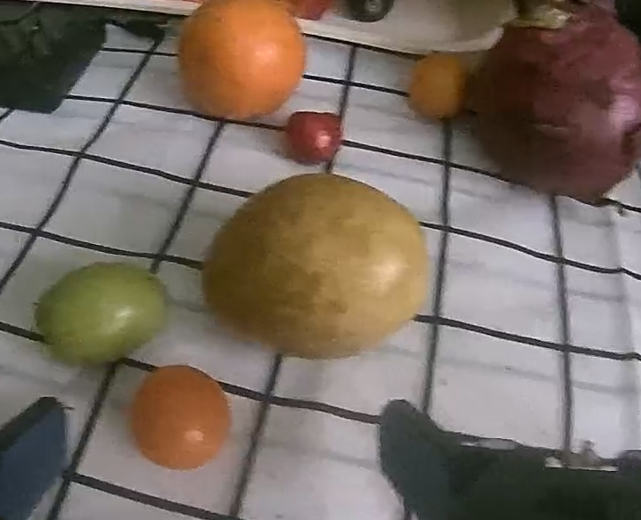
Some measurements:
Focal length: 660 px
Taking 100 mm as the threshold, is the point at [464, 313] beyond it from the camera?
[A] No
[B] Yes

B

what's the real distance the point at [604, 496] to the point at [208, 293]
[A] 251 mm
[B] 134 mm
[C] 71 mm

B

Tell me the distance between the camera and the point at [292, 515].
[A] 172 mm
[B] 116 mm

A

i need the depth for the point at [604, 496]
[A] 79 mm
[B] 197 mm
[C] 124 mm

A

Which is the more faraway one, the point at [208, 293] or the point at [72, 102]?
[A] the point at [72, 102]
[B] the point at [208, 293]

A

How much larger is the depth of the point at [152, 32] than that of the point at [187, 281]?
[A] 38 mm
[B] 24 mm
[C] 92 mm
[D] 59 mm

C

